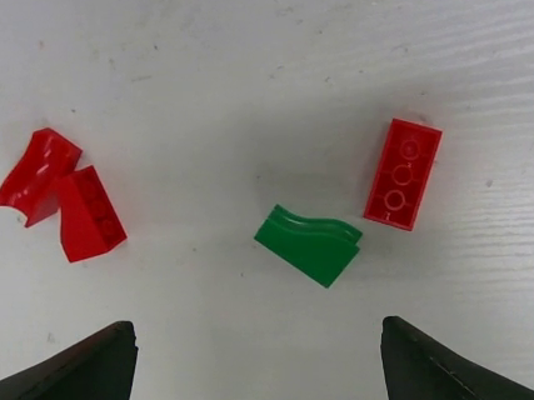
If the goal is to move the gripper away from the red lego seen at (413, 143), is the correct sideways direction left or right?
Left.
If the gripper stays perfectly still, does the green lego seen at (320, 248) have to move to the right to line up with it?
No.
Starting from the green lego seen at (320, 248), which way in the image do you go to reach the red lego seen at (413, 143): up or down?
Up.
